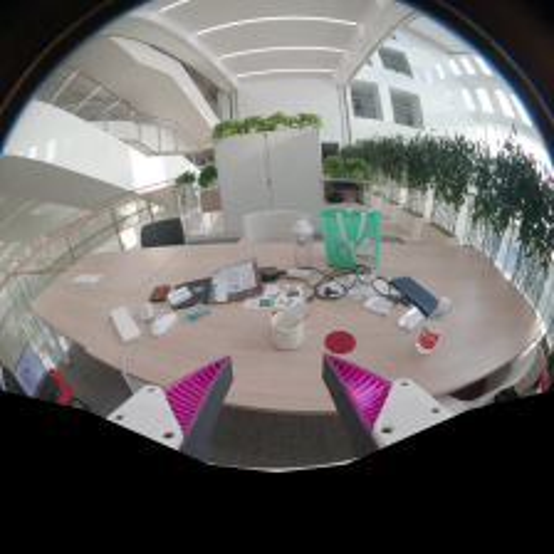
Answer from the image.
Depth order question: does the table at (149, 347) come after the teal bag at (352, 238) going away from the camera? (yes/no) No.
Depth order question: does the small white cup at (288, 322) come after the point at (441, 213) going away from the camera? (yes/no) No.
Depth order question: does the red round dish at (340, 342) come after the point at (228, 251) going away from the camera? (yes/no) No.
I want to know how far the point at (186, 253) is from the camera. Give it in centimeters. About 124.4 centimeters.
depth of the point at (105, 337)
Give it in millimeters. About 595 millimeters.
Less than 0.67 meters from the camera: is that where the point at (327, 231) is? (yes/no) No.
